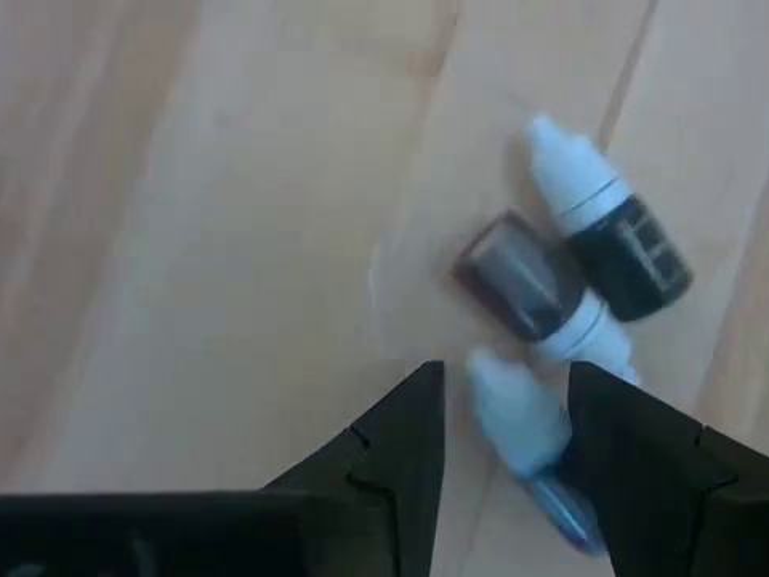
Q1. If I jog the gripper right, will it be heading toward the white cap at [582, 186]?
A1. yes

Q2. the move from the white cap at [582, 186] to the bottle at [636, 271] in camera left/right, up/down, forward/back? In cm, please. Count right and down and forward as positive.
A2. 1.2, 1.8, 0.1

